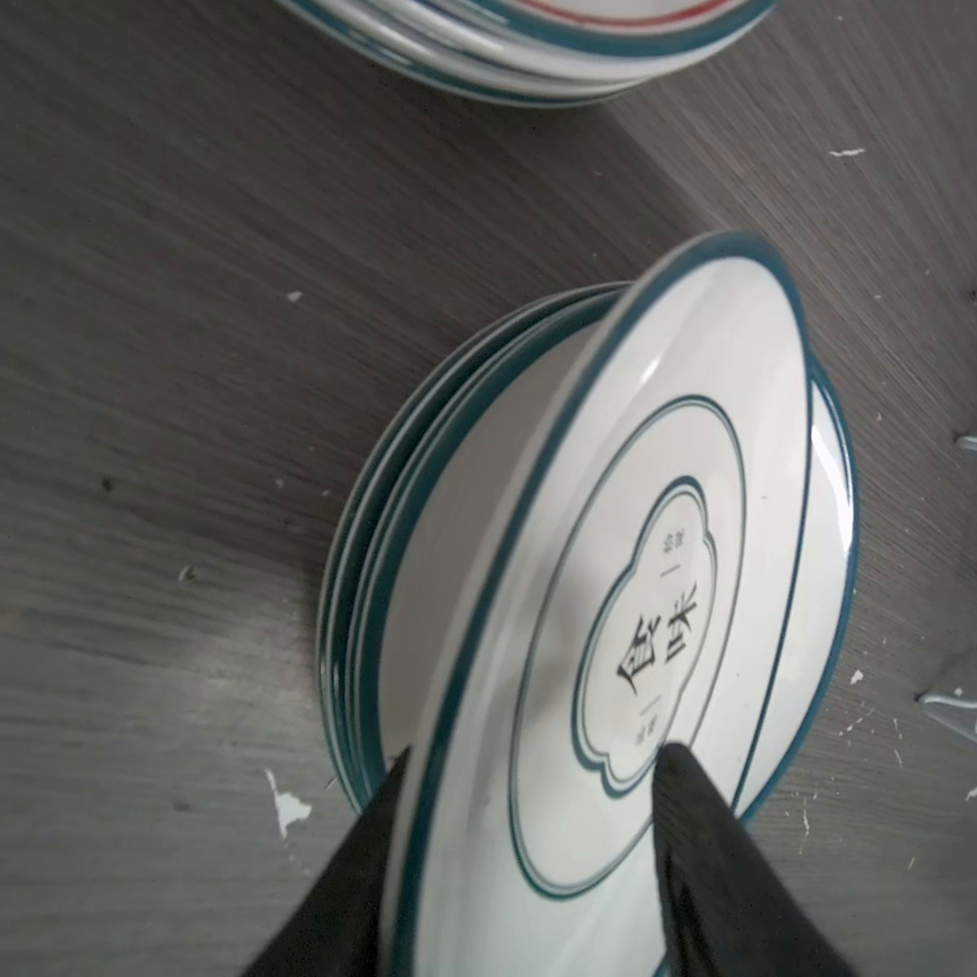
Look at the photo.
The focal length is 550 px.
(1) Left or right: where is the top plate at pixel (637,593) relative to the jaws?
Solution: right
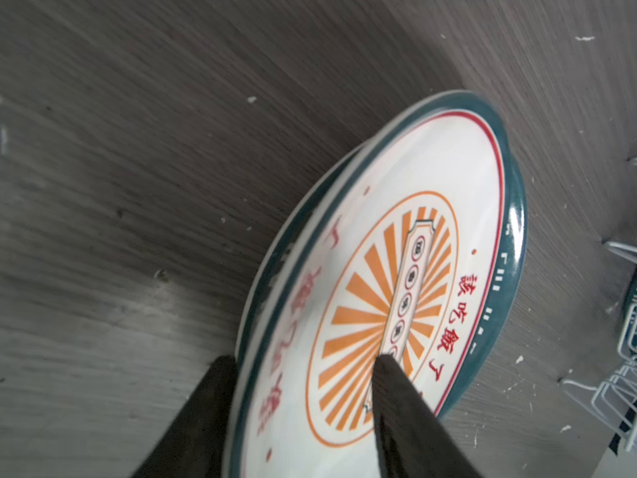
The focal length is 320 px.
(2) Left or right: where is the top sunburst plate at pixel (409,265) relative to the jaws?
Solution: right
